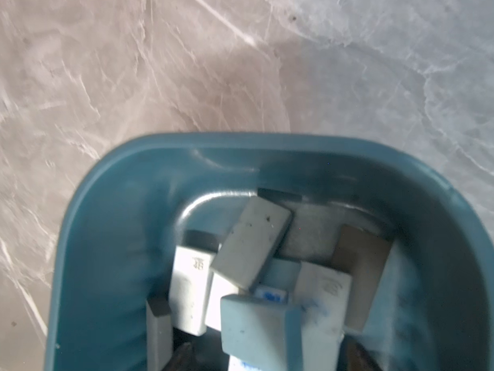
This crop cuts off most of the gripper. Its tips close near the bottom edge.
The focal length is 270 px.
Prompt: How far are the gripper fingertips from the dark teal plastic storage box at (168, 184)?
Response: Looks like 9 cm.

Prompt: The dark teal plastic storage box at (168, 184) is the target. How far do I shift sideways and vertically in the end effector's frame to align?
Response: You'd move 5 cm left and 3 cm up.

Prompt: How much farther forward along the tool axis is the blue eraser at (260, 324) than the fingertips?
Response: That'd be 2 cm.

